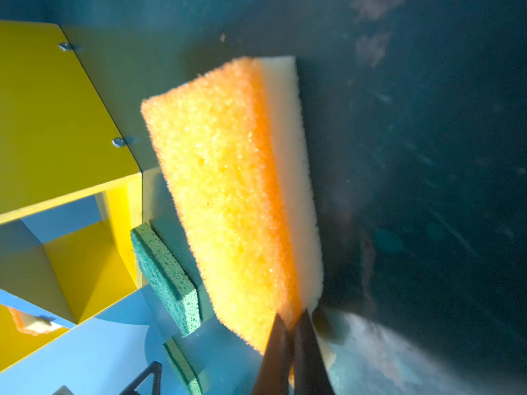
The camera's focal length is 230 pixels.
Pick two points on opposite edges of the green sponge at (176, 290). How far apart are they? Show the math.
True span ≈ 12.9 cm
Edges: (136, 227), (198, 326)
Apparent span = sqrt((198 - 136)^2 + (326 - 227)^2) = 117 px
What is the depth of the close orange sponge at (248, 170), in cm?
7.0
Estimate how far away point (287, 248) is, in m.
0.074
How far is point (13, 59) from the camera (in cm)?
22.1
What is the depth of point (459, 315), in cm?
6.0
